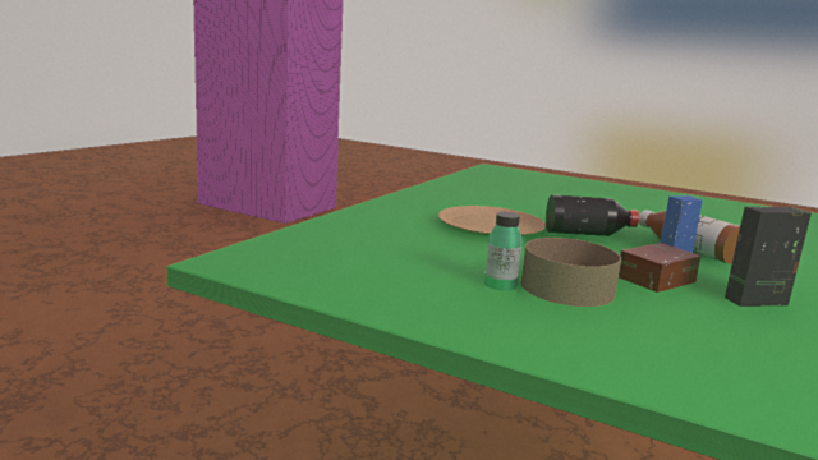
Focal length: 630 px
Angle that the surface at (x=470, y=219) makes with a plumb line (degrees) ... 89
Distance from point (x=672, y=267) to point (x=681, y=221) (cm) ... 16
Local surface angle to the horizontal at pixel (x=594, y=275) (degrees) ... 90
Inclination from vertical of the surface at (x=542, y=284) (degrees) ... 0
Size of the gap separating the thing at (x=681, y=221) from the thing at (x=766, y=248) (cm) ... 16
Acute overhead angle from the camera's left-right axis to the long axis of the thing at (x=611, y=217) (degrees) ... 0
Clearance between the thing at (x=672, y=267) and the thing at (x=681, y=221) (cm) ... 6
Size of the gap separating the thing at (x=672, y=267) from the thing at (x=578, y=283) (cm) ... 4
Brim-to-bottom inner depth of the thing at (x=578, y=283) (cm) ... 5
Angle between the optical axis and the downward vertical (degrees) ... 74
